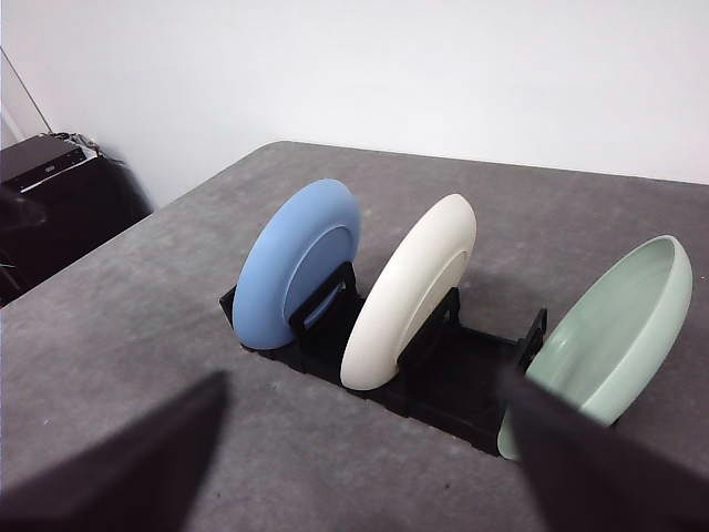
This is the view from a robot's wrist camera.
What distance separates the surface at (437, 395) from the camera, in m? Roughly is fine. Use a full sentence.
The distance between the lens and the surface at (437, 395) is 0.48 m.
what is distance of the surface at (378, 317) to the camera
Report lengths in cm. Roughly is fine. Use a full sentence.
The surface at (378, 317) sits 38 cm from the camera.
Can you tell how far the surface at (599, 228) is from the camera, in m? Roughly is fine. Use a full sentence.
The surface at (599, 228) sits 0.63 m from the camera.
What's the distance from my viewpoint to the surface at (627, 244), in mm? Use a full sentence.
The surface at (627, 244) has a depth from the camera of 599 mm.
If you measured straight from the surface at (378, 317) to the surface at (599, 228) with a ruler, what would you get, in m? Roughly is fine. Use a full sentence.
The Euclidean distance from the surface at (378, 317) to the surface at (599, 228) measures 0.39 m.
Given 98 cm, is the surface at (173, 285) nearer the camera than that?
yes
